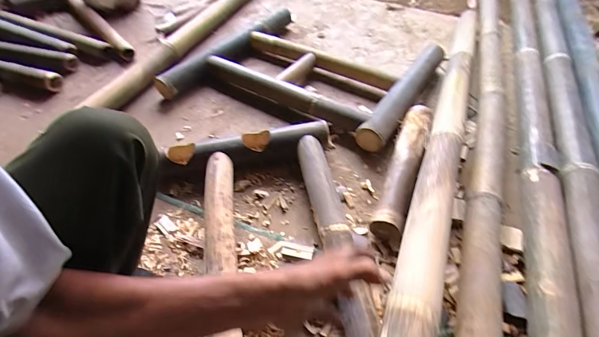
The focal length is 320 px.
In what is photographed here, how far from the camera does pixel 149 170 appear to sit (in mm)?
363

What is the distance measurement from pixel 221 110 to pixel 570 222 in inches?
33.66

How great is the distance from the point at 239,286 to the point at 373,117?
0.604m

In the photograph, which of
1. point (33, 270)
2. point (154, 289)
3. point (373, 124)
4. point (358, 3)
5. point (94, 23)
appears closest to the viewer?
point (33, 270)

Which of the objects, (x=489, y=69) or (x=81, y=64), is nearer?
(x=489, y=69)

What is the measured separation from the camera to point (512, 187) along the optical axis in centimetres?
73.0

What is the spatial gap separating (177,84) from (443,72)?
81.0 centimetres

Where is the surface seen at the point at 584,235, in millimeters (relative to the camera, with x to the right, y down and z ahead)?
(510, 120, 574)

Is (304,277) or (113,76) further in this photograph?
(113,76)

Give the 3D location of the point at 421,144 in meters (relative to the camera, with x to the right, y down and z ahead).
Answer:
(0.282, -0.055, 0.741)

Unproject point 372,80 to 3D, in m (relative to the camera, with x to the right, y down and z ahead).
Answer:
(0.220, -0.266, 0.972)

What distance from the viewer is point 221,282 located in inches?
13.05

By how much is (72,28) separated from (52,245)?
1.337 meters

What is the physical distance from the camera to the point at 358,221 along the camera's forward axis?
689 mm

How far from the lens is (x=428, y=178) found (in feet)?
1.964

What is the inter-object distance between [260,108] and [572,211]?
2.578 feet

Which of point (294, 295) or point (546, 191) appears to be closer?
point (294, 295)

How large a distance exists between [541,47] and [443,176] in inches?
30.30

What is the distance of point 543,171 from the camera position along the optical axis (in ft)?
2.201

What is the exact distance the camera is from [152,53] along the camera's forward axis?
110.0 cm

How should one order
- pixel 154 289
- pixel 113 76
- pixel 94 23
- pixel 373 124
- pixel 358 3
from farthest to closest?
pixel 358 3 → pixel 94 23 → pixel 113 76 → pixel 373 124 → pixel 154 289

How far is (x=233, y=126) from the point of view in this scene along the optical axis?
0.919 meters

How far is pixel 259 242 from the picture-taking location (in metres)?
0.652
